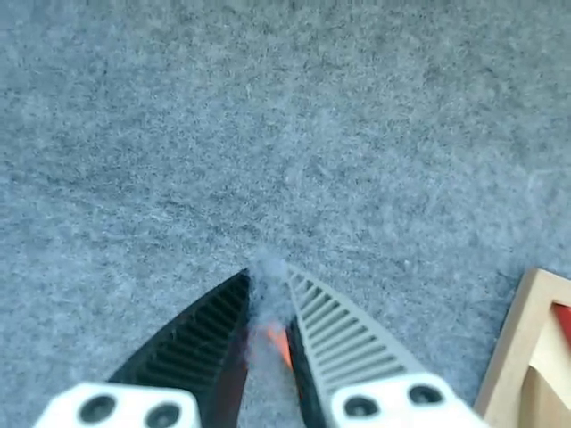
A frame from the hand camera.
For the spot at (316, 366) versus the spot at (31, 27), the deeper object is the spot at (31, 27).
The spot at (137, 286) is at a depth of 16.0 centimetres.
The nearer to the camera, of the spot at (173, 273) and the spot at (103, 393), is the spot at (103, 393).
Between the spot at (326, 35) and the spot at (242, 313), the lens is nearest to the spot at (242, 313).
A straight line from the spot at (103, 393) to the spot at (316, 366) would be 4.1 centimetres long.
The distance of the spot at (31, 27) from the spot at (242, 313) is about 15.0 centimetres.
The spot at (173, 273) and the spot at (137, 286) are 1.5 centimetres apart.
